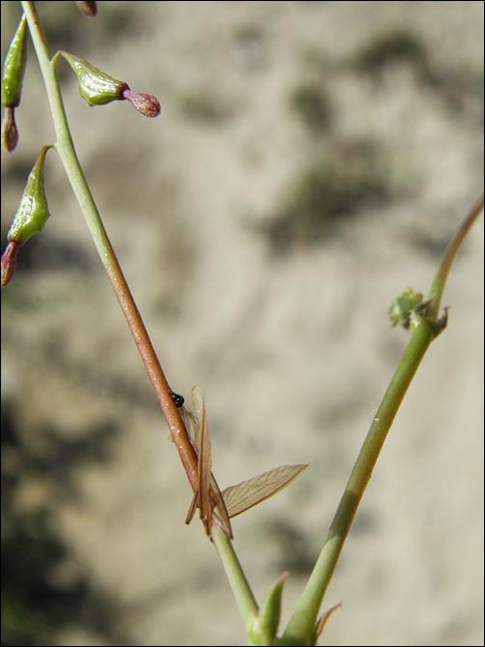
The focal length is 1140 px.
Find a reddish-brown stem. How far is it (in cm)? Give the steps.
Pixel: (154, 368)
Edges: (105, 241), (196, 488)
Apparent size = sqrt((196 - 105)**2 + (488 - 241)**2) = 263 px
True size ~ 1.8 cm
Depth = focal length * true size / apparent size = 1140 * 1.8 / 263 = 7.8 cm
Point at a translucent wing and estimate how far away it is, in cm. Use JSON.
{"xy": [206, 476], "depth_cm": 7.4}
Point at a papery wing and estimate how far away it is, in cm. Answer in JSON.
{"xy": [259, 488], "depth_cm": 7.6}
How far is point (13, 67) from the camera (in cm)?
8.9
